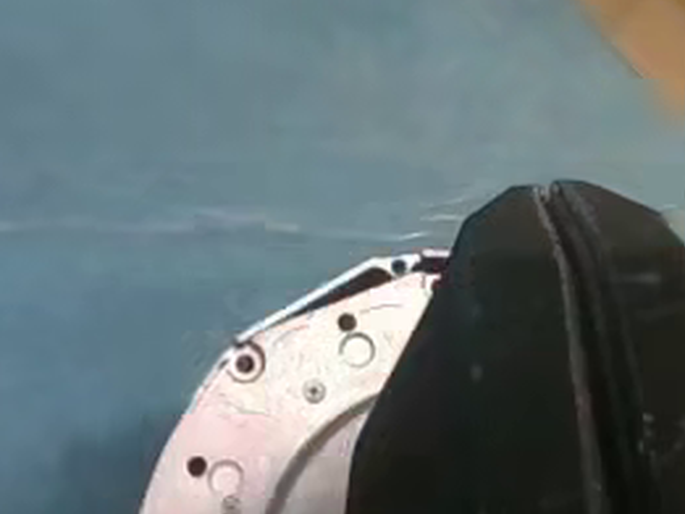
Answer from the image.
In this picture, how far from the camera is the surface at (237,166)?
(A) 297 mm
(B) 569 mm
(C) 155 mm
A
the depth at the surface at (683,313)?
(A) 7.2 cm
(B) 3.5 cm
A
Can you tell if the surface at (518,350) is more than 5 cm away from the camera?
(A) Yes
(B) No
A
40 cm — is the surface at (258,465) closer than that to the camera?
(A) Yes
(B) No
A
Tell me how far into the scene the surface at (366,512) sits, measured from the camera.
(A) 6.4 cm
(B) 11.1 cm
A
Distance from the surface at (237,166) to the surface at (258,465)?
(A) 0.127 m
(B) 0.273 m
A
